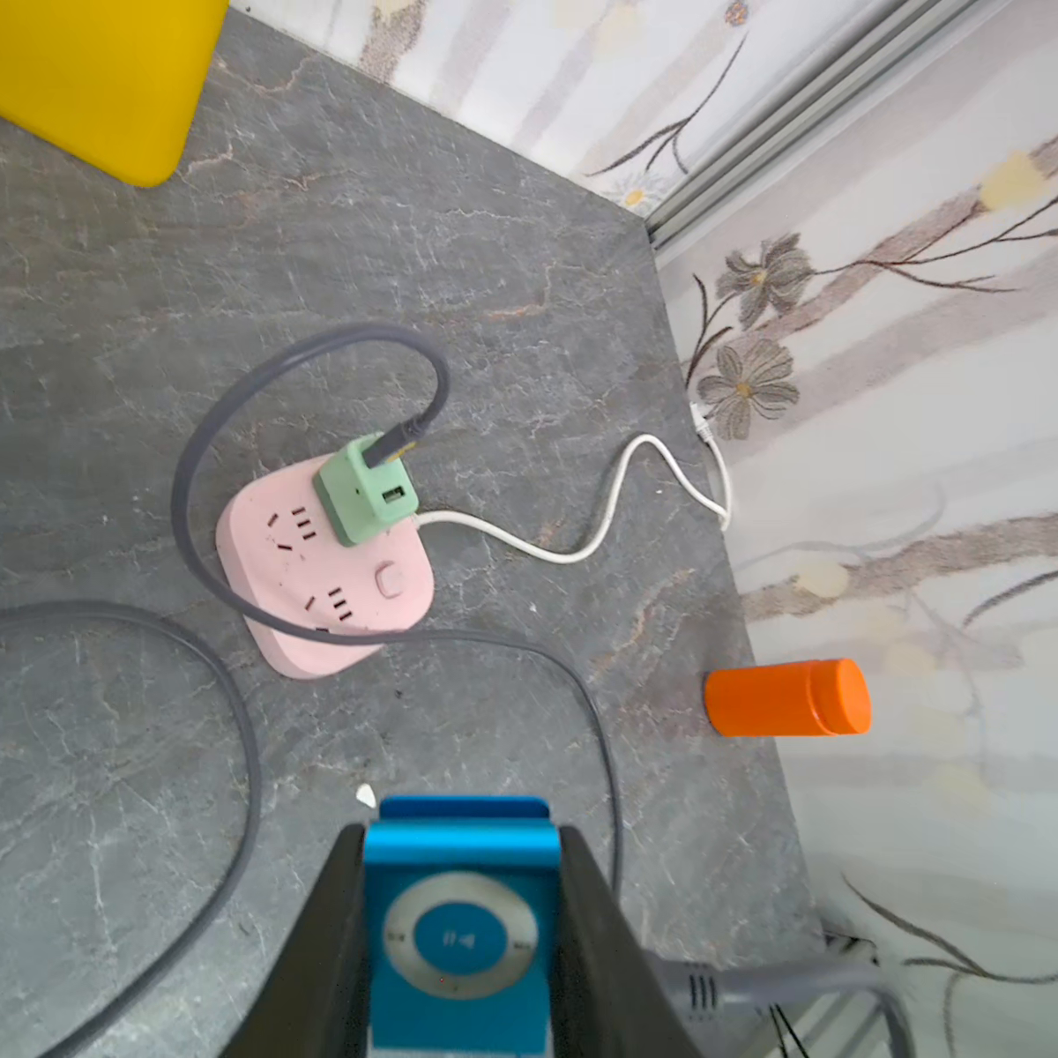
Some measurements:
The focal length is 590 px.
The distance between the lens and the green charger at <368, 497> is 270 millimeters.
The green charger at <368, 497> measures 45 millimeters across.
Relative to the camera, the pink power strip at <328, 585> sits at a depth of 294 millimeters.
